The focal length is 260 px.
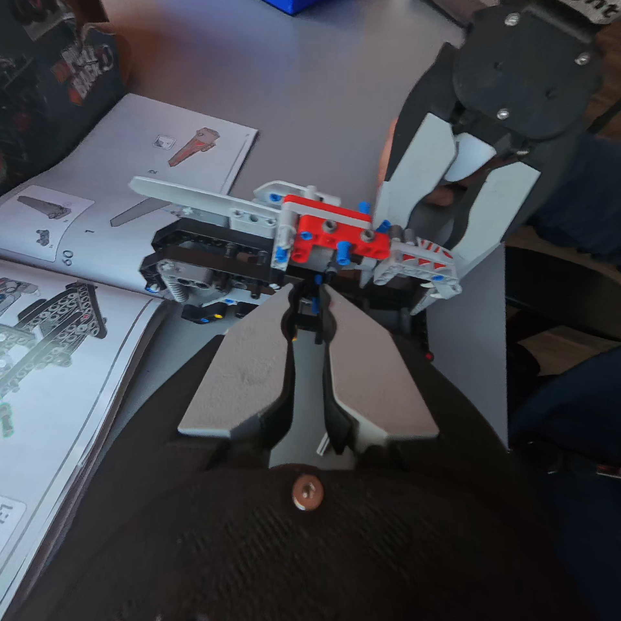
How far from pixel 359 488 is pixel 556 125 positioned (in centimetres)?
19.6

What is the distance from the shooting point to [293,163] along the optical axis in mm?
243

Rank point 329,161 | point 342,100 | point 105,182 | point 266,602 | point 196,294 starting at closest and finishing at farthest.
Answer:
point 266,602 < point 196,294 < point 105,182 < point 329,161 < point 342,100

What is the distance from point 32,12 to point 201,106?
0.11m

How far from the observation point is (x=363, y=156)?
26.2cm

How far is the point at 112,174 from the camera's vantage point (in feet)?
0.67

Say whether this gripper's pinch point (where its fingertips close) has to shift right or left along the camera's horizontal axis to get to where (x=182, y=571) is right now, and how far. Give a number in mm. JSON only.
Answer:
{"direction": "left", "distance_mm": 20}

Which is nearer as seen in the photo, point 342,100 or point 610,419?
point 610,419

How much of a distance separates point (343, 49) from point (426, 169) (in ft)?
1.05

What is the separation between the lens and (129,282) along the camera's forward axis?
169 mm

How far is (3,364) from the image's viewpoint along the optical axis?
0.442 feet

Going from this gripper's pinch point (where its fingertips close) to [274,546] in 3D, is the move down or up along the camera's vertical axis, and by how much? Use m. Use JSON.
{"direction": "down", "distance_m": 0.054}

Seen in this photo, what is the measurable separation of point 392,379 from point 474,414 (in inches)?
0.86

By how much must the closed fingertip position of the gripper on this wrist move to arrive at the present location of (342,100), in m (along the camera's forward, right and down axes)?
(0.141, 0.036, -0.221)

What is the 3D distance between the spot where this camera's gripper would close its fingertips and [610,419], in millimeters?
283

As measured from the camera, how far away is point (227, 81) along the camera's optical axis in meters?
0.28

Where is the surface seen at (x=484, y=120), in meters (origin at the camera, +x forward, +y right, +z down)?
(0.142, 0.095, -0.104)

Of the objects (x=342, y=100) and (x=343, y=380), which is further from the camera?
(x=342, y=100)

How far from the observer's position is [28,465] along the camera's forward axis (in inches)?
4.96

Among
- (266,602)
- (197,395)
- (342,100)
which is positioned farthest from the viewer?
(342,100)

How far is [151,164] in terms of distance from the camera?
0.22 meters

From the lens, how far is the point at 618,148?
236mm

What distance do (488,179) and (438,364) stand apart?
0.12 m

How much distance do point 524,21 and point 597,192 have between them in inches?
7.94

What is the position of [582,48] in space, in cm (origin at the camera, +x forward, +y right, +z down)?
(12.9, 13.5, -13.0)

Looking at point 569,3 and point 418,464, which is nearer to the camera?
point 418,464

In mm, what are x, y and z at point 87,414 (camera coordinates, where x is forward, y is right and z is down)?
(135, -116, 54)
